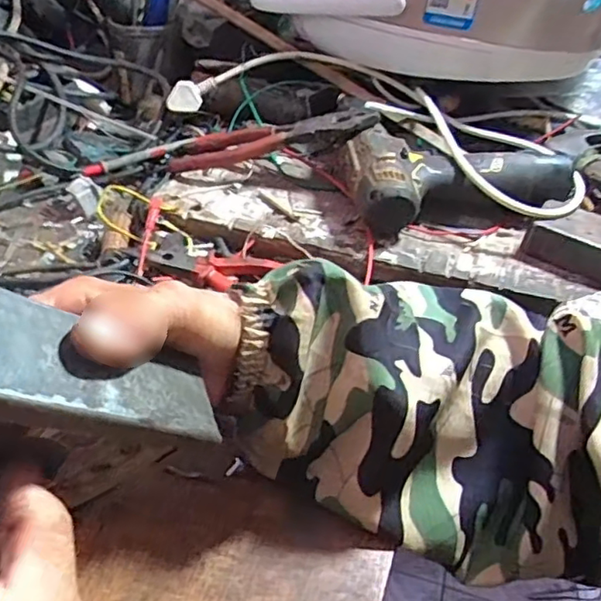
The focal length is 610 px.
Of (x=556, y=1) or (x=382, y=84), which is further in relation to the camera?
(x=382, y=84)

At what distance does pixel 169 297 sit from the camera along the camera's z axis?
26.8cm

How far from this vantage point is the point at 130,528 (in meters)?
0.34

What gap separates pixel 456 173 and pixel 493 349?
207 mm

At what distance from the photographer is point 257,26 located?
678 millimetres

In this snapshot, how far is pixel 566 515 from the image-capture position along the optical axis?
1.213 ft

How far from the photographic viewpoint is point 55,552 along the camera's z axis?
0.21 metres

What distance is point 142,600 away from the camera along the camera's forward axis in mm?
310

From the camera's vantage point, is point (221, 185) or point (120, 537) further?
point (221, 185)

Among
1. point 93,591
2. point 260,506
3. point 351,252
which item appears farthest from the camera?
point 351,252

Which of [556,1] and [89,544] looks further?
[556,1]

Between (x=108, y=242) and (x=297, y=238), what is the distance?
16.0 centimetres

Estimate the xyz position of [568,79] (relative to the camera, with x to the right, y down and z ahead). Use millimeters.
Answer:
(283, -233, 641)

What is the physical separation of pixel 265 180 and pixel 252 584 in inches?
15.00

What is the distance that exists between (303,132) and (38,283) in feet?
0.87

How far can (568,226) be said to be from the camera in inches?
19.76

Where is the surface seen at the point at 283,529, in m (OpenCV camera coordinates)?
(-0.010, 0.130, 0.346)

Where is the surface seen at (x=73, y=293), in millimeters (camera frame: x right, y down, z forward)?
(-109, -3, 294)

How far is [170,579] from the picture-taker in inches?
12.55

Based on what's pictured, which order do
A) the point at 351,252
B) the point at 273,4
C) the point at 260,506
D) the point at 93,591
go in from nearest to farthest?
1. the point at 93,591
2. the point at 260,506
3. the point at 351,252
4. the point at 273,4

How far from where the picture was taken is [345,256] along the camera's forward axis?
513 mm

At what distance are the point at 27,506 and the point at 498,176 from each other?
1.480 ft

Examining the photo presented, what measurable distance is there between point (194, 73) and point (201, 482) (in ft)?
1.73
